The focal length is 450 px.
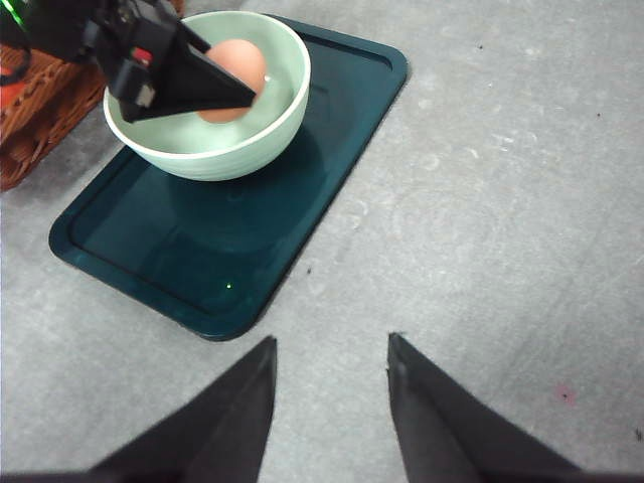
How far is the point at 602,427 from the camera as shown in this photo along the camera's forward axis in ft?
0.766

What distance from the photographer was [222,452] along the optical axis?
78 mm

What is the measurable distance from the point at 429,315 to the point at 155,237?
0.186 meters

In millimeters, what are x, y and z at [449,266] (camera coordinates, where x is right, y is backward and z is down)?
(74, -284, 16)

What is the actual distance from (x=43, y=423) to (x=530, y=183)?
0.332 m

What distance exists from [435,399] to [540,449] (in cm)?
2.0

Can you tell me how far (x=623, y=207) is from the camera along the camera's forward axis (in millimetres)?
293

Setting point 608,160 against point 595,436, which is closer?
point 595,436

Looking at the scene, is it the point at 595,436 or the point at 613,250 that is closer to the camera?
the point at 595,436

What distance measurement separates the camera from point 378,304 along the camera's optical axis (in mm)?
275

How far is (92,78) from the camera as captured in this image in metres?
0.354

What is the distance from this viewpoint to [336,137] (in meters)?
0.337

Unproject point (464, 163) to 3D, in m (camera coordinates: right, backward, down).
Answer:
(0.094, -0.321, -0.054)

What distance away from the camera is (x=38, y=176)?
34.6cm

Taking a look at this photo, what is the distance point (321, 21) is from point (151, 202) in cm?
22.5

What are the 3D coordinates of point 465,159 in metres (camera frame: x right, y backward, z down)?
(0.095, -0.322, -0.057)

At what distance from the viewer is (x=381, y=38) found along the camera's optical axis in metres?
0.391

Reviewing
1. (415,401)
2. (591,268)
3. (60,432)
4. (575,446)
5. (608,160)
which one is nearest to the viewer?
(415,401)

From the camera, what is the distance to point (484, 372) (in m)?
0.251

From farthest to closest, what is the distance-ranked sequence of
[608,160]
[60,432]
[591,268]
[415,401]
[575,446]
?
[608,160] > [591,268] > [60,432] > [575,446] > [415,401]

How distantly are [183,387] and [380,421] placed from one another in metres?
0.112

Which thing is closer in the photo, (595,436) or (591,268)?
(595,436)

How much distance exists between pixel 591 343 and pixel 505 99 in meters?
0.189
